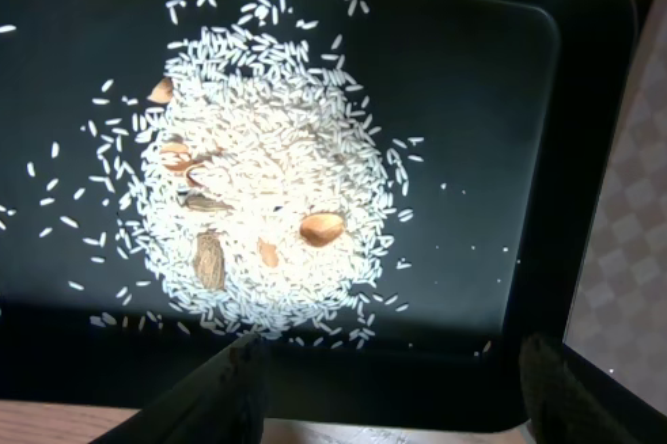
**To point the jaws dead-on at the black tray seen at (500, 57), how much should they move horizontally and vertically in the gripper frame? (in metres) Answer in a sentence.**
Move 0.046 m right and 0.044 m up.

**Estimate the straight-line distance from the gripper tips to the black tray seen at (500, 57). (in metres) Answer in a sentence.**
I'd put it at 0.140 m.

